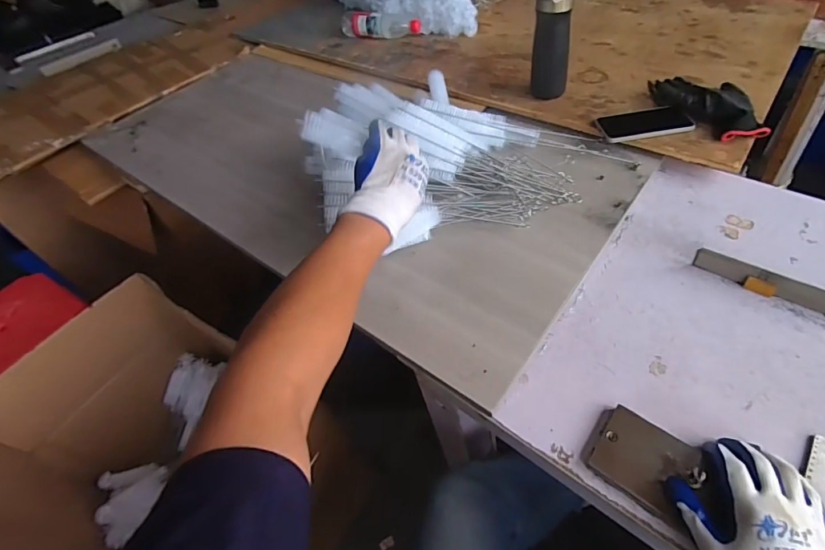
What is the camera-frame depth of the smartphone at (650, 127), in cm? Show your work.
Opposite edges: (599, 131), (688, 116)
Real span across the line of sight ≈ 17.1 cm
Span in the image = √((688 − 599)² + (131 − 116)²) = 90 px
Focal length ≈ 440 px
Depth = focal length × real span / span in the image = 440 × 17.1 / 90 = 83.6 cm
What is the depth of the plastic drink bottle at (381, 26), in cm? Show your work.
Opposite edges: (341, 23), (421, 29)
Real span across the line of sight ≈ 22.9 cm
Span in the image = √((421 − 341)² + (29 − 23)²) = 80 px
Depth = focal length × real span / span in the image = 440 × 22.9 / 80 = 126.0 cm
